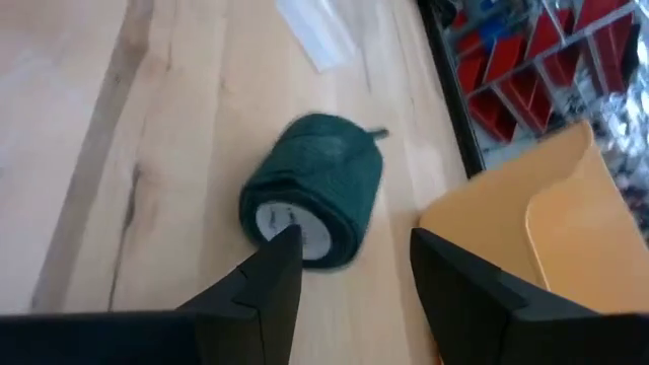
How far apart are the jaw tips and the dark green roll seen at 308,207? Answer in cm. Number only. 2.2
